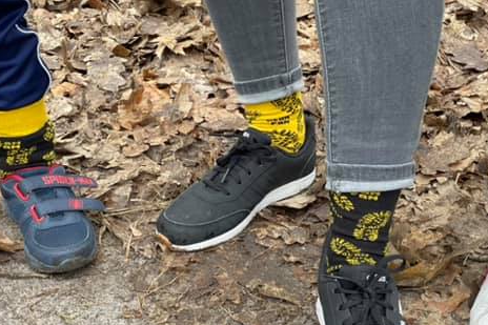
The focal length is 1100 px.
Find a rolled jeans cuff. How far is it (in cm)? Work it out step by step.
Pixel: (368, 177)
Edge pixels: (326, 178), (413, 176)
Span in the image = √((413 - 326)² + (178 - 176)²) = 87 px
True span ≈ 8.4 cm
Depth = focal length · true span / span in the image = 1100 · 8.4 / 87 = 106.2 cm
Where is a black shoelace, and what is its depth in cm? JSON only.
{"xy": [369, 313], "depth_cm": 109.9}
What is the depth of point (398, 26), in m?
1.000
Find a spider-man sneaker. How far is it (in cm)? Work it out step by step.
Pixel: (53, 217)
Edge pixels: (27, 168), (78, 268)
Span in the image = √((78 - 27)² + (268 - 168)²) = 112 px
True span ≈ 12.9 cm
Depth = focal length · true span / span in the image = 1100 · 12.9 / 112 = 126.7 cm
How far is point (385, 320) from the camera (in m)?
1.104
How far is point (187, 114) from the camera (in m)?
1.572
